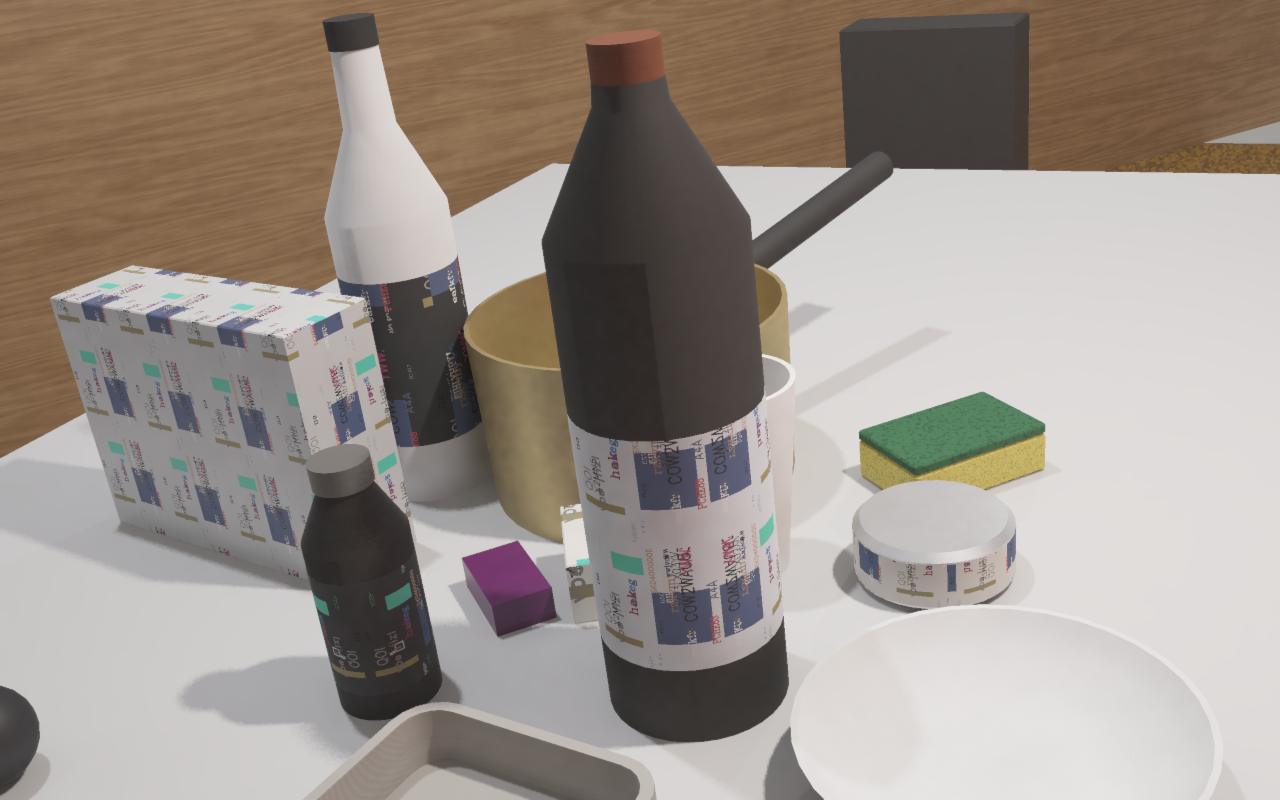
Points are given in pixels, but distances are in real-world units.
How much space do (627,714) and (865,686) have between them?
0.112m

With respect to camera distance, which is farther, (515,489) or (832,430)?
(832,430)

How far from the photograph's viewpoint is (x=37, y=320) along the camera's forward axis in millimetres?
3142

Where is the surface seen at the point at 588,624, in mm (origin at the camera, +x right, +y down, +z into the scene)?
(-28, 120, 704)

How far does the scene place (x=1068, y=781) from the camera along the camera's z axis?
1.803ft

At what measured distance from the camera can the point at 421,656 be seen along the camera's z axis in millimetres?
648

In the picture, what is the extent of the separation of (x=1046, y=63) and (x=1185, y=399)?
368.1cm

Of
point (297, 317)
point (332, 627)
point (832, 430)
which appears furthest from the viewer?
point (832, 430)

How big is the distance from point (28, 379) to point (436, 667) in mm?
2868

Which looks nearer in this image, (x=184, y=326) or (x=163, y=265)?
(x=184, y=326)

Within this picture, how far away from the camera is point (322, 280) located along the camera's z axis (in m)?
3.419

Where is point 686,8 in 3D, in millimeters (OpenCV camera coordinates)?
(128, -1078, 3628)

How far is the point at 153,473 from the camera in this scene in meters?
0.829

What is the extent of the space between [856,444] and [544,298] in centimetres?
23.0

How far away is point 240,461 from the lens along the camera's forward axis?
76.8cm

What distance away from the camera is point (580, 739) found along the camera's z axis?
0.617m

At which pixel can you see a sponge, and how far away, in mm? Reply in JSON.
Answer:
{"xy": [955, 444], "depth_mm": 776}

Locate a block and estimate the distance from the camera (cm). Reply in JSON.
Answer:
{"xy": [509, 588], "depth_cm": 71.0}

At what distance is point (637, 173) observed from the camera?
51.3cm
